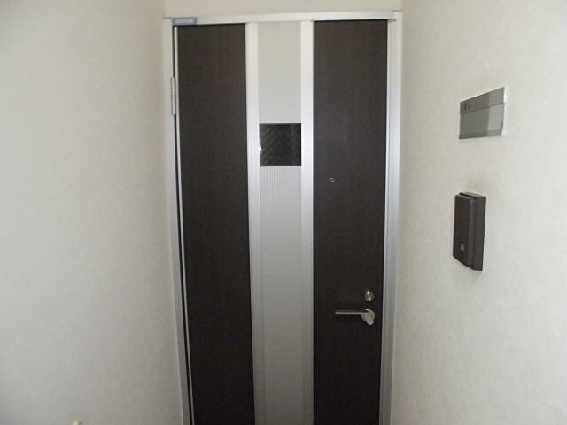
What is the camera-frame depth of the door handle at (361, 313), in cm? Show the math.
Edges: (335, 310), (374, 322)
Real span across the view ≈ 15.7 cm
Span in the image = √((374 - 335)² + (322 - 310)²) = 41 px
Focal length ≈ 430 px
Depth = focal length × real span / span in the image = 430 × 15.7 / 41 = 164.7 cm
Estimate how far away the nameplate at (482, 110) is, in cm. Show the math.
Edges: (492, 90), (492, 137)
Real span across the view ≈ 9.3 cm
Span in the image = 137 - 90 = 47 px
Depth = focal length × real span / span in the image = 430 × 9.3 / 47 = 85.1 cm
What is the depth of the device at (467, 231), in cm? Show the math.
Edges: (471, 192), (467, 268)
Real span across the view ≈ 15.4 cm
Span in the image = √((471 - 467)² + (268 - 192)²) = 76 px
Depth = focal length × real span / span in the image = 430 × 15.4 / 76 = 87.1 cm
